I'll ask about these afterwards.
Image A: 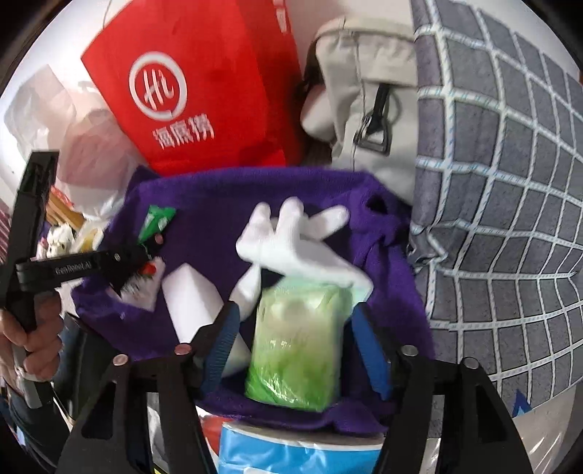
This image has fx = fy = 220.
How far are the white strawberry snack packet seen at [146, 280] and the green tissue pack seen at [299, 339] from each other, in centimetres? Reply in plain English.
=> The vector from the white strawberry snack packet seen at [146, 280] to the green tissue pack seen at [299, 339] has a length of 18.6 cm.
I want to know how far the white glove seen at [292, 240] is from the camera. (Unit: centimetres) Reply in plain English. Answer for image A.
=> The estimated depth of the white glove seen at [292, 240] from the camera is 14.1 cm.
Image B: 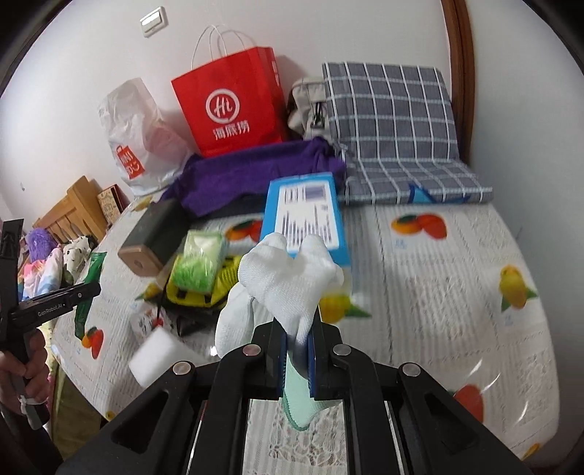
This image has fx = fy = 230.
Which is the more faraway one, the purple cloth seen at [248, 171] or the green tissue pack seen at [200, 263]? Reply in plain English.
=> Depth comparison of the purple cloth seen at [248, 171] and the green tissue pack seen at [200, 263]: the farther is the purple cloth.
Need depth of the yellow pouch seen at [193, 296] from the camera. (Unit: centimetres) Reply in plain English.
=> The depth at the yellow pouch seen at [193, 296] is 25.1 cm.
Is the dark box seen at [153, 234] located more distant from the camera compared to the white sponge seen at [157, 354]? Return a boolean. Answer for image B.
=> True
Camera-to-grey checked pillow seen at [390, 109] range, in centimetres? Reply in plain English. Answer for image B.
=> Relative to the camera, the grey checked pillow seen at [390, 109] sits at a depth of 34.4 cm.
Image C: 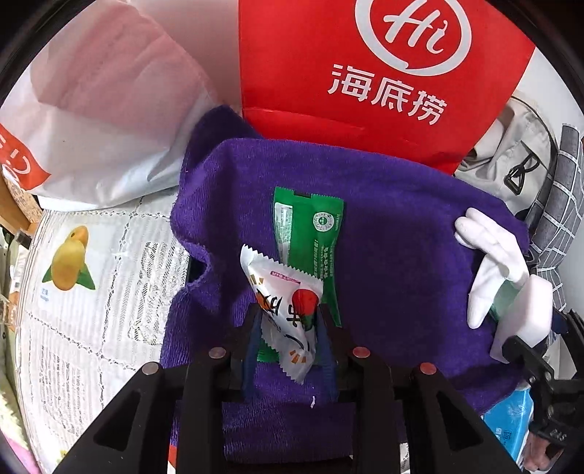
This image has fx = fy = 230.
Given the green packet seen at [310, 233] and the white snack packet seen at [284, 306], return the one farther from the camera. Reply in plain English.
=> Between the green packet seen at [310, 233] and the white snack packet seen at [284, 306], the more distant from the lens is the green packet.
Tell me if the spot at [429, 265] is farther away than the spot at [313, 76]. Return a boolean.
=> True
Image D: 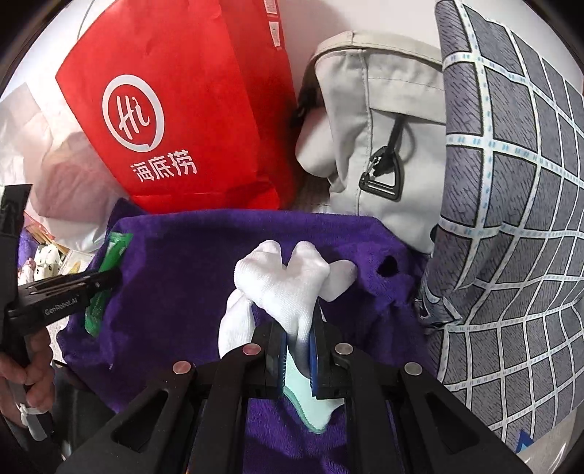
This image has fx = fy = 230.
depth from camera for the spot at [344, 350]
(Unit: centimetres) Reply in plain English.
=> The depth at the spot at [344, 350] is 7.8 cm.
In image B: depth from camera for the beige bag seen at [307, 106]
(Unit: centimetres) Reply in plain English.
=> The distance between the camera and the beige bag seen at [307, 106] comes out to 42.8 cm.
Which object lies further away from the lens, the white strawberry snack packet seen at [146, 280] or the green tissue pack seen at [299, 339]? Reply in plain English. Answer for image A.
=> Of the white strawberry snack packet seen at [146, 280] and the green tissue pack seen at [299, 339], the one with the larger depth is the white strawberry snack packet.
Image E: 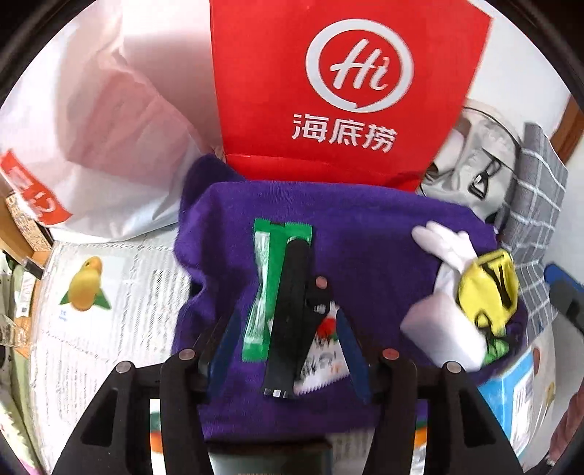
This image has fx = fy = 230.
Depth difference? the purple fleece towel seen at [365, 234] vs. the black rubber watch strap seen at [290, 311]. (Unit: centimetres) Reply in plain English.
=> Measured from the camera, the purple fleece towel seen at [365, 234] sits behind the black rubber watch strap seen at [290, 311] by 5.7 cm.
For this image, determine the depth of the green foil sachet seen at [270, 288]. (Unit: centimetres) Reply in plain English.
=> Seen from the camera, the green foil sachet seen at [270, 288] lies at a depth of 18.1 cm.
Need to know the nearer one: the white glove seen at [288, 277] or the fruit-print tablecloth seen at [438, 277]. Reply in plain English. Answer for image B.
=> Looking at the white glove seen at [288, 277] and the fruit-print tablecloth seen at [438, 277], what sits nearer the lens is the white glove.
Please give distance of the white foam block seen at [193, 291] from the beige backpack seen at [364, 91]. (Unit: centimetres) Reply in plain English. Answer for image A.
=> The direct distance between the white foam block seen at [193, 291] and the beige backpack seen at [364, 91] works out to 20.6 cm.
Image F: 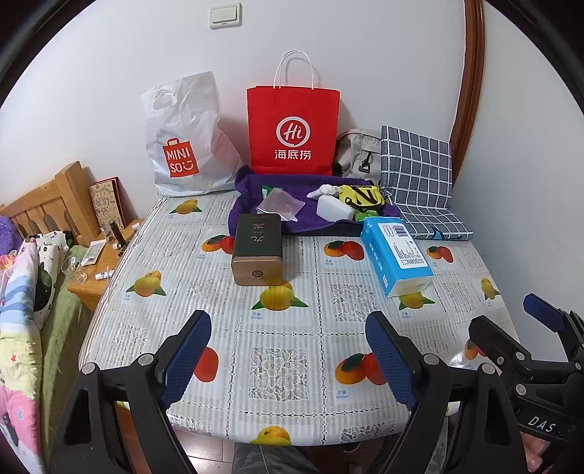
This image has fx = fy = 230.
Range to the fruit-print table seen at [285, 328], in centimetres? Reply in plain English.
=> The distance from the camera to the fruit-print table seen at [285, 328] is 32.2 cm.
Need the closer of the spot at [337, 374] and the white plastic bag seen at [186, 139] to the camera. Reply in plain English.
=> Of the spot at [337, 374] and the white plastic bag seen at [186, 139], the lower depth value goes to the spot at [337, 374].
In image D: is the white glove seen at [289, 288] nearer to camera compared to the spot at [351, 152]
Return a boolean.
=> True
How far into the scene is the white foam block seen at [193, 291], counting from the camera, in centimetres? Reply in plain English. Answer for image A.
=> The white foam block seen at [193, 291] is at a depth of 14.1 cm.
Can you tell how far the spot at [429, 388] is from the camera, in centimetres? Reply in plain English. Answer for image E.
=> The range from the camera to the spot at [429, 388] is 6.1 cm.
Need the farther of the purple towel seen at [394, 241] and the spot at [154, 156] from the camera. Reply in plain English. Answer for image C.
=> From the camera's viewpoint, the farther of the purple towel seen at [394, 241] and the spot at [154, 156] is the purple towel seen at [394, 241].
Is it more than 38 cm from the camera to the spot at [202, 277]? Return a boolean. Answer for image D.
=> False
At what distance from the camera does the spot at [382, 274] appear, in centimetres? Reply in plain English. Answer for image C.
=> In camera coordinates, the spot at [382, 274] has a depth of 16.0 cm.
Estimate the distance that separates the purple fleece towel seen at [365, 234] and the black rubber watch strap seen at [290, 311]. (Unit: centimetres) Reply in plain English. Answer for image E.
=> The segment joining the purple fleece towel seen at [365, 234] and the black rubber watch strap seen at [290, 311] has a length of 11.7 cm.
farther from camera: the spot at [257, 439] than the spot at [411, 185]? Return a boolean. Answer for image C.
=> False
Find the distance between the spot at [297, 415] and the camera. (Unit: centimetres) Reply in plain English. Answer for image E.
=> Measured from the camera, the spot at [297, 415] is 12.8 cm away.
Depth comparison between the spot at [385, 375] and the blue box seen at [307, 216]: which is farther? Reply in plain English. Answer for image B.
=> Depth comparison of the spot at [385, 375] and the blue box seen at [307, 216]: the farther is the blue box seen at [307, 216].
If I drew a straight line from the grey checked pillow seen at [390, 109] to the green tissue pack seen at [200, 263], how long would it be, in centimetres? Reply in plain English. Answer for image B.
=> The direct distance between the grey checked pillow seen at [390, 109] and the green tissue pack seen at [200, 263] works out to 41.8 cm.
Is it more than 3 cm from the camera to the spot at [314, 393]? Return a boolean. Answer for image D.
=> True
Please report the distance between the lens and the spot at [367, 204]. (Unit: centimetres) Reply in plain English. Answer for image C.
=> The spot at [367, 204] appears at a camera distance of 18.1 cm.
